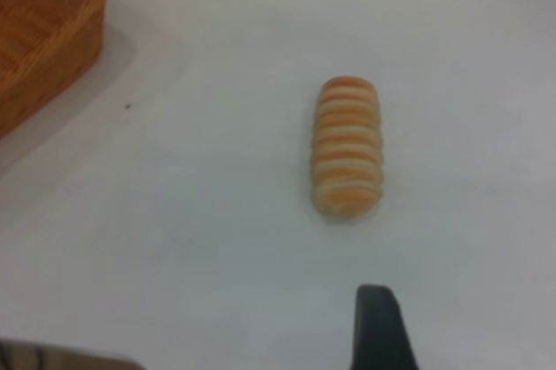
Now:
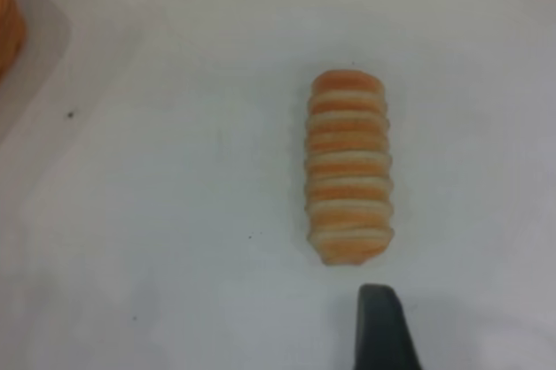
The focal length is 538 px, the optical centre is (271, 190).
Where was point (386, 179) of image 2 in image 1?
[377, 150]
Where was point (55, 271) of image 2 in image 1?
[97, 215]
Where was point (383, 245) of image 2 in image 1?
[373, 198]
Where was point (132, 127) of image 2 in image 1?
[175, 117]
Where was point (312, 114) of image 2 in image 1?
[320, 104]
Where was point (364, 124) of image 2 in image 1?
[360, 109]
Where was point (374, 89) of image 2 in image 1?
[369, 89]
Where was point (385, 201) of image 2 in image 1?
[376, 165]
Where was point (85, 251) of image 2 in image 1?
[125, 202]
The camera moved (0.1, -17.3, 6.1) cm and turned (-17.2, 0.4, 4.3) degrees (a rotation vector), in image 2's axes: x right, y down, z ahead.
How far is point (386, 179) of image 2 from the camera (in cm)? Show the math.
Match in image 1: (377, 150)
Lens distortion: small
With the camera's turn undone = (377, 150) rotated by (17.2, -0.4, -4.3) degrees = (371, -30)
Parallax in y = -30 - 179 = -209 px
Pixels from centre = -30 - 190 = -220 px
Depth = (focal length * move down - pixels from centre * move ahead) / parallax = (538 * (-17.3) - (-220) * 6.1) / (-209) = (-9307.4 - (-1342)) / (-209) = -7965.4 / (-209) = 38.1 cm
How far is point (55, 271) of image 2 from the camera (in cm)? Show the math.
Match in image 1: (97, 215)
Lens distortion: small
With the camera's turn undone = (97, 215) rotated by (17.2, -0.4, -4.3) degrees = (84, 64)
Parallax in y = 64 - 271 = -207 px
Pixels from centre = 64 - 190 = -126 px
Depth = (focal length * move down - pixels from centre * move ahead) / parallax = (538 * (-17.3) - (-126) * 6.1) / (-207) = (-9307.4 - (-768.6)) / (-207) = -8538.8 / (-207) = 41.3 cm
